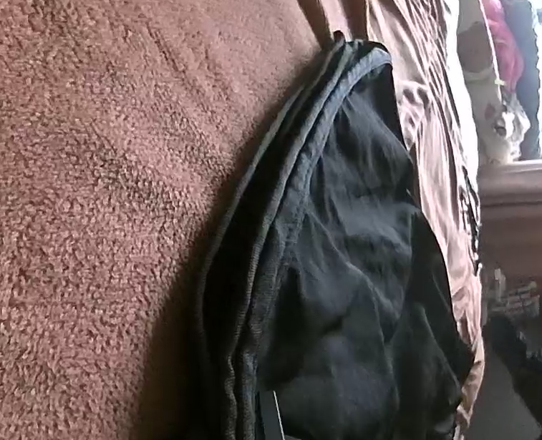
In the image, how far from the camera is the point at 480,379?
2.769ft

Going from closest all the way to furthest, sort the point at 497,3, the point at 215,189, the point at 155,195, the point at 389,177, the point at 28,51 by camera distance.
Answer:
the point at 28,51 < the point at 155,195 < the point at 215,189 < the point at 389,177 < the point at 497,3

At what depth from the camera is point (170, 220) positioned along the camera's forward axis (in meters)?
0.12

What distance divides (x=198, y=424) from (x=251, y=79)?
0.12 metres

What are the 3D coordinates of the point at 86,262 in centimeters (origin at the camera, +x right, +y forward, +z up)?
(-4.1, 9.1, -0.9)

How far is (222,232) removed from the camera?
132 millimetres

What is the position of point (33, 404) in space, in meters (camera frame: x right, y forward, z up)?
(-0.048, 0.073, -0.036)

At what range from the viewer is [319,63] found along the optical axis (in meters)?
0.22

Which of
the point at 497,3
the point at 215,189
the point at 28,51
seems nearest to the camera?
the point at 28,51

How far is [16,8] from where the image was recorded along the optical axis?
0.251 feet

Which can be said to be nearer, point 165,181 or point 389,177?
point 165,181

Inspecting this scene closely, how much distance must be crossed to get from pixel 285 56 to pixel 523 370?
0.742 ft

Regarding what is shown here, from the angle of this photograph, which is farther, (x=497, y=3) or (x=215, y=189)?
(x=497, y=3)

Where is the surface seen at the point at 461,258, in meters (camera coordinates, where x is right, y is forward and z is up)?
(0.324, 0.695, -0.056)

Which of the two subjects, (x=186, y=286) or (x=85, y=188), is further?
(x=186, y=286)

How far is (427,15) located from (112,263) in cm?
88.6

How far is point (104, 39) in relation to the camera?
0.326 feet

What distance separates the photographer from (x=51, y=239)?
8.4cm

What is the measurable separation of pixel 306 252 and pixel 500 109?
70.55 inches

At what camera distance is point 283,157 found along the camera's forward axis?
155mm

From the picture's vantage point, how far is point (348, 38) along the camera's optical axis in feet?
0.98
